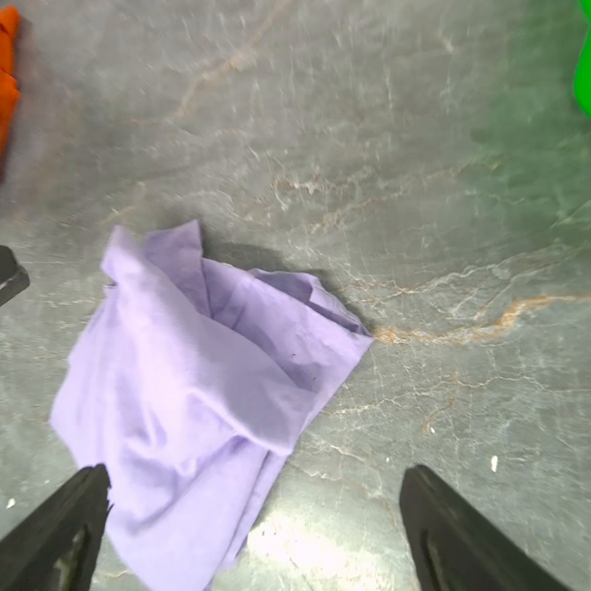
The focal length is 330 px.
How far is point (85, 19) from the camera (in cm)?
40.2
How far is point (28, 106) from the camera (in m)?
0.42
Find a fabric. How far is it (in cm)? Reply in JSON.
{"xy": [213, 355], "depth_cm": 20.5}
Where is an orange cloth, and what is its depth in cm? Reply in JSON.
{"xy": [3, 46], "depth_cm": 42.4}
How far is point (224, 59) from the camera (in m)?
0.32
